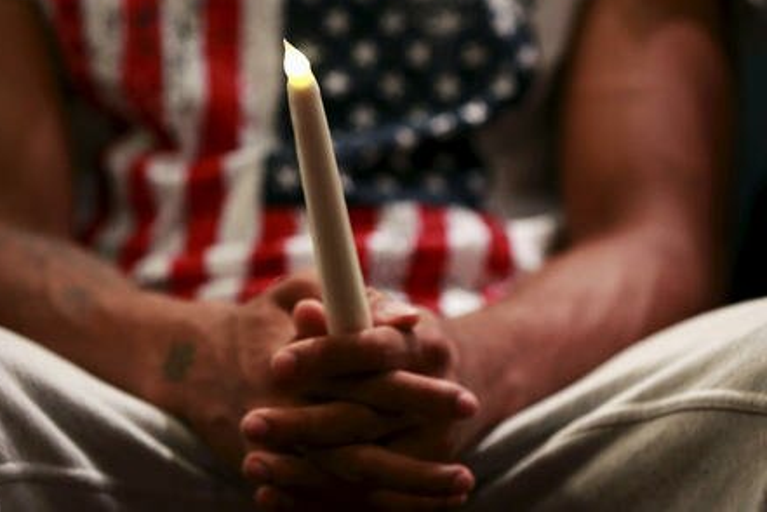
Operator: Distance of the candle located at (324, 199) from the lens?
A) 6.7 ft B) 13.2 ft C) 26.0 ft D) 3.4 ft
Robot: D
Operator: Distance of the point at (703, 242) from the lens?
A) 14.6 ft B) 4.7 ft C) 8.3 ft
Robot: B
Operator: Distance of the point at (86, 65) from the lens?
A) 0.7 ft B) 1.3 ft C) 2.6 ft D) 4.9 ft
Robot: D
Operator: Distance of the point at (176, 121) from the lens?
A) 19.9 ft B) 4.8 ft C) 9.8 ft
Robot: B
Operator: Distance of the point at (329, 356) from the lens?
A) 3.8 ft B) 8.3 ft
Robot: A
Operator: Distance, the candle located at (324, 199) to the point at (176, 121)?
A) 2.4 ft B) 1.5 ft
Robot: B
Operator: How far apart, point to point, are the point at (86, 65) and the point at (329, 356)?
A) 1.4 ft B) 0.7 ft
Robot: A
